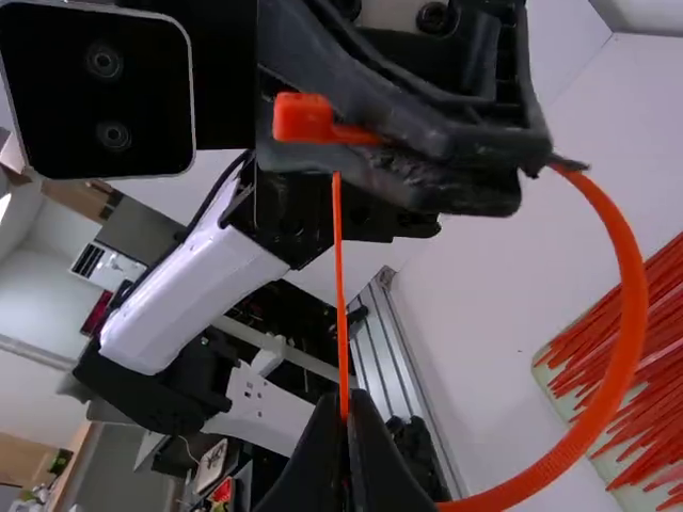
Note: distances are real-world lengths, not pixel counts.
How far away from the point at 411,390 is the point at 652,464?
1.128ft

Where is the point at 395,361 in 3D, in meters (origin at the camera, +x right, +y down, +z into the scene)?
(0.096, 0.184, 0.768)

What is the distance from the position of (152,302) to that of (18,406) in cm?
404.2

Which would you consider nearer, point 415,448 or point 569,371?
point 569,371

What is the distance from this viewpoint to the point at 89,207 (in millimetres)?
2478

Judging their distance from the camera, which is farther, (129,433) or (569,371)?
(129,433)

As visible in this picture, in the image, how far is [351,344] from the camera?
90.7cm

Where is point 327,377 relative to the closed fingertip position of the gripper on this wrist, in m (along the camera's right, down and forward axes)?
(-0.053, 0.350, 1.294)

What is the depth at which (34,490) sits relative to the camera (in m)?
2.770

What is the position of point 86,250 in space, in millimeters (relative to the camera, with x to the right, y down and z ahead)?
(-3075, -130, 4989)

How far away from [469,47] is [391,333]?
2.451 ft

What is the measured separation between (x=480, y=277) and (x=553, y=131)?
0.309 m

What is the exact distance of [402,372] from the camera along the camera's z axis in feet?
2.417

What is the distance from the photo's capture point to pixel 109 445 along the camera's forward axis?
2487mm

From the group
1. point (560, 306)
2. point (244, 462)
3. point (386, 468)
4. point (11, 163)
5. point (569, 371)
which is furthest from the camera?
point (11, 163)

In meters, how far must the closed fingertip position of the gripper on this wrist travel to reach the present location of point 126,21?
0.111

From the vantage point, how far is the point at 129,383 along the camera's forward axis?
342mm

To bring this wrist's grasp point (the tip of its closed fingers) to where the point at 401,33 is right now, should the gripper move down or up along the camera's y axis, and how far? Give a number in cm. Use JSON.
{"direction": "up", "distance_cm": 9.0}

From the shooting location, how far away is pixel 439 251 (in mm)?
878

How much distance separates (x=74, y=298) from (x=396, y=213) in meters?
5.577

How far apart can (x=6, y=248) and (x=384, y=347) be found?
5.383 meters

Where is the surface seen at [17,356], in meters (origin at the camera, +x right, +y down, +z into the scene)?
(-2.828, 0.834, 3.601)

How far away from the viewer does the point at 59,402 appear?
350.5 cm

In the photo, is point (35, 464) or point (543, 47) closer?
point (543, 47)

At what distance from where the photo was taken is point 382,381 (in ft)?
2.515

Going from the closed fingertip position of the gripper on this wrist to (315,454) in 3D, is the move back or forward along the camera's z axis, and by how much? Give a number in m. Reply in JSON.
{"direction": "back", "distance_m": 0.030}

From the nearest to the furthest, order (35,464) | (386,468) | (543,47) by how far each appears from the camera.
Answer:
1. (386,468)
2. (543,47)
3. (35,464)
